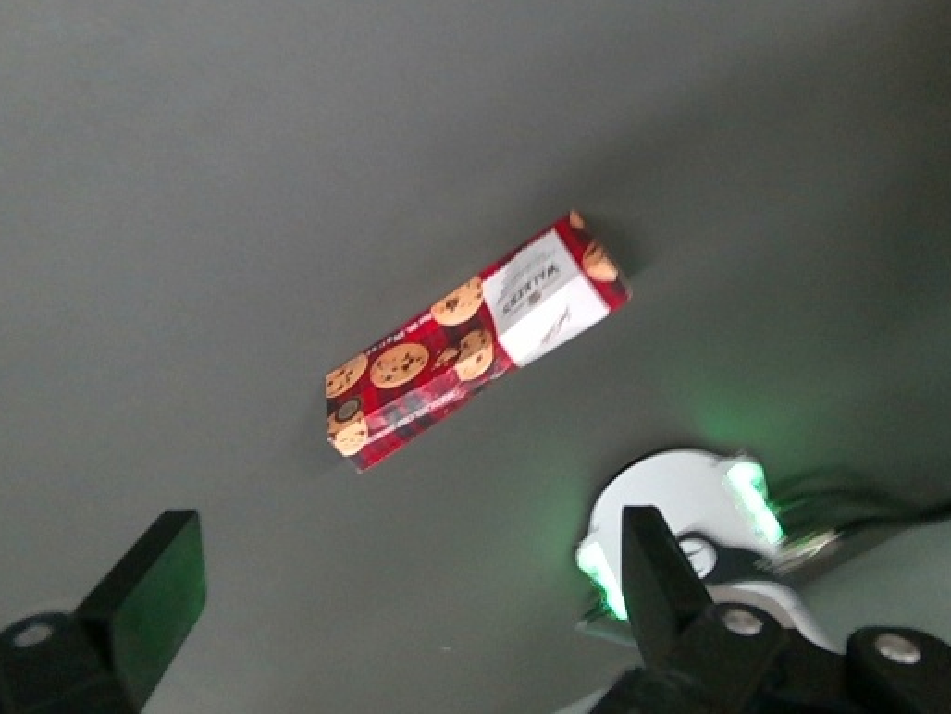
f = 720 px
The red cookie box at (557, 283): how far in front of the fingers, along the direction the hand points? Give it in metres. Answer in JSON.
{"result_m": 0.331}

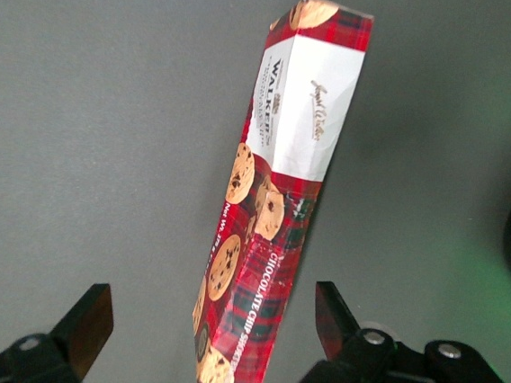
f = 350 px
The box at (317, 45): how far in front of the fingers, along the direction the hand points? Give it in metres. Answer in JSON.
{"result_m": 0.034}

